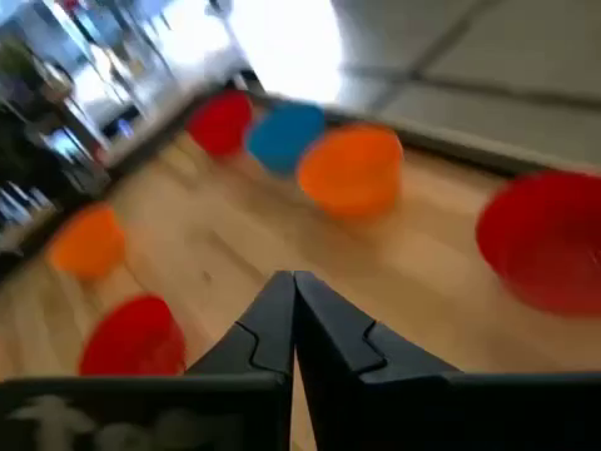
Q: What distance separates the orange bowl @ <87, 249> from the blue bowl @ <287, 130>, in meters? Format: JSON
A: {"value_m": 0.355}
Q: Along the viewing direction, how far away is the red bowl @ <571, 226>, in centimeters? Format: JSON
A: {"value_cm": 33.6}
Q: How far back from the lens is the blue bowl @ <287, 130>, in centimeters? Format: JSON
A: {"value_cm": 60.5}
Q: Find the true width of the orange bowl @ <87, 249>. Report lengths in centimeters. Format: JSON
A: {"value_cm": 10.3}
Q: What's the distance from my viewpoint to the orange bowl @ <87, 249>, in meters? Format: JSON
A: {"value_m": 0.626}
